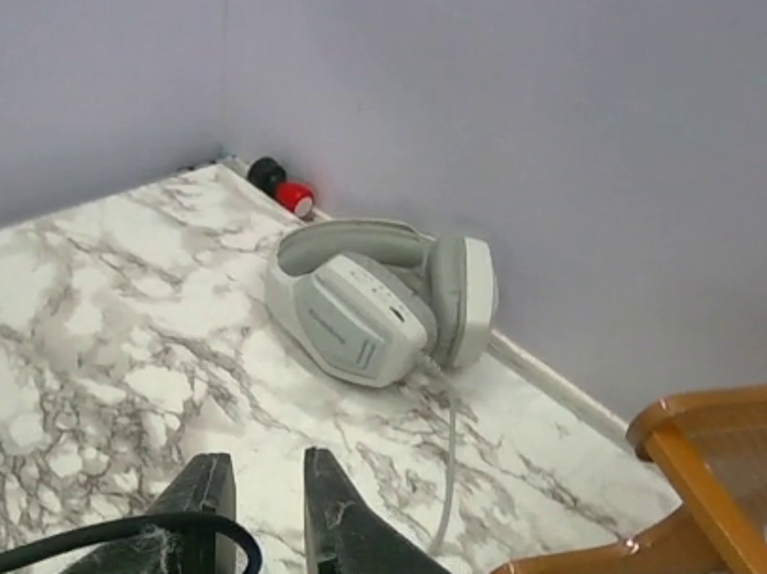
How far would the fingers have to move in a straight line to touch the grey-white headphones, in inches? Format: JSON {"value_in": 15.8}
